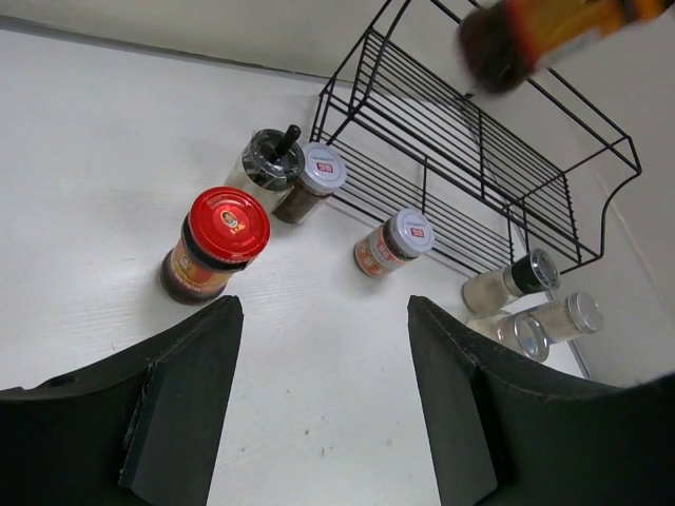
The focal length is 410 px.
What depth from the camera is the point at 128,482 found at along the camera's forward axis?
73 millimetres

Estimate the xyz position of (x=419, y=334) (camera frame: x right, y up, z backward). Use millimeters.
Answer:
(25, -24, -129)

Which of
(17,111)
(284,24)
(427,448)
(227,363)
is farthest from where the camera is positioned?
(284,24)

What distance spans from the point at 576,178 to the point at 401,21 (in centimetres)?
45.7

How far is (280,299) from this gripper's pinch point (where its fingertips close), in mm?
332

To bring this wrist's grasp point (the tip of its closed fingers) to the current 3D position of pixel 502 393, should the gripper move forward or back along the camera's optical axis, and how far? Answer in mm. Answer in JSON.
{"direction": "back", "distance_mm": 86}

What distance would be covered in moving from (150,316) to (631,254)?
0.797m

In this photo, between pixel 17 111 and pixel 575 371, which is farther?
pixel 575 371

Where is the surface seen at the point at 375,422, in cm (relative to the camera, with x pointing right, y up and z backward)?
(4.1, -18.9, -47.7)

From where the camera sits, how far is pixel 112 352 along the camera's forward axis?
1.191 ft

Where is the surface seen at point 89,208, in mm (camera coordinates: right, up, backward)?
(-246, 50, -401)

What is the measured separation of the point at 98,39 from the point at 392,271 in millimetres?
466

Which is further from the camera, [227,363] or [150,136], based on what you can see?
[150,136]

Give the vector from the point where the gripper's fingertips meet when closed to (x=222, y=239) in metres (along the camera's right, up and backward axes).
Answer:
(-0.084, 0.031, -0.164)

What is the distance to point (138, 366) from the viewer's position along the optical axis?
8.4 centimetres

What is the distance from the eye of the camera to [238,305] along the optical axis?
14.9cm

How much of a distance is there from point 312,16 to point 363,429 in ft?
1.807

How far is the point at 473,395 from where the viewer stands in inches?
3.02

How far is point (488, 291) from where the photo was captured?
0.613 m

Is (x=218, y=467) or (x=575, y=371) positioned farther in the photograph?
(x=575, y=371)

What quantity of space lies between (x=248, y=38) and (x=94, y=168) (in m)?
0.291

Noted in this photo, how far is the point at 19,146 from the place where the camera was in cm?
39.0

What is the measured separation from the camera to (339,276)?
533 mm

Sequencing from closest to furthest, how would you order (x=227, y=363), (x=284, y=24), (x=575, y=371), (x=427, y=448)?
(x=227, y=363), (x=427, y=448), (x=284, y=24), (x=575, y=371)

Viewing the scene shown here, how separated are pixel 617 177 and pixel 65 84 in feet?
2.839

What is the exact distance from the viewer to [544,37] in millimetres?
266

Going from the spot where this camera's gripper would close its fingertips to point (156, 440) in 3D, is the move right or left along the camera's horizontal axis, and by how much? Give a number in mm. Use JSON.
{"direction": "left", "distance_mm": 31}
